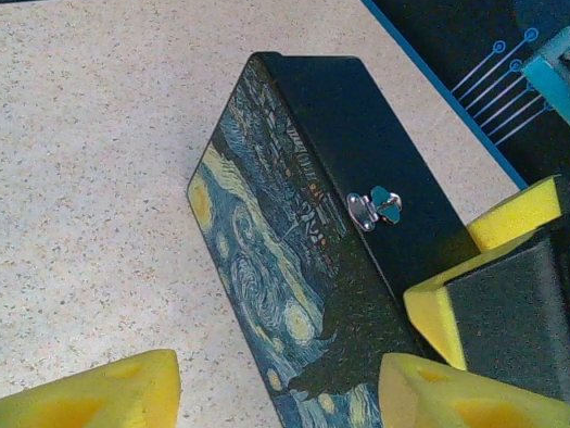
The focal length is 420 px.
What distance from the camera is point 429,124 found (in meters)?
0.614

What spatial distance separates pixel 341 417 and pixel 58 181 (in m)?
0.288

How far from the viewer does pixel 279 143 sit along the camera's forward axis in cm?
26.6

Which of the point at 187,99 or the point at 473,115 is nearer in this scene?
the point at 187,99

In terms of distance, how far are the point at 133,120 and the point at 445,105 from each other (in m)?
0.471

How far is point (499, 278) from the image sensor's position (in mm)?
145

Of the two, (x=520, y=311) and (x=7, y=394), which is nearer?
(x=520, y=311)

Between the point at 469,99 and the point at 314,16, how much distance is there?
27.8cm

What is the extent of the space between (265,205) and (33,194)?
19.7 centimetres

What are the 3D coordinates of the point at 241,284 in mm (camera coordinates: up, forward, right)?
(-56, 337, -35)

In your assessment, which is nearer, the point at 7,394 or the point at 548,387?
the point at 548,387

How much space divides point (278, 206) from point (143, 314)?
5.71 inches

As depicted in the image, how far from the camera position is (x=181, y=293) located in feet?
1.146

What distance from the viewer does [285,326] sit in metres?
0.300

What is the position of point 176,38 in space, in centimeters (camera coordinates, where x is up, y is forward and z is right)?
(20.3, 48.5, -12.6)

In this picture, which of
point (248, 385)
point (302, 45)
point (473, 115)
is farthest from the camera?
point (473, 115)

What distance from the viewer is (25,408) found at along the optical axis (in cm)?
6.4

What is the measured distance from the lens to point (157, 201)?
379 mm

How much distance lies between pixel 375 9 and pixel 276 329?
0.621 m

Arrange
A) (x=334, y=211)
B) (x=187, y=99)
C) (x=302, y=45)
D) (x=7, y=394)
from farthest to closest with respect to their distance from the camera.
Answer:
(x=302, y=45) → (x=187, y=99) → (x=7, y=394) → (x=334, y=211)

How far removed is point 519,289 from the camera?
0.462 ft

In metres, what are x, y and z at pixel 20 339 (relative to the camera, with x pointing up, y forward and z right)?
(-0.087, 0.286, -0.185)

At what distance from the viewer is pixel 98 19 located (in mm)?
450
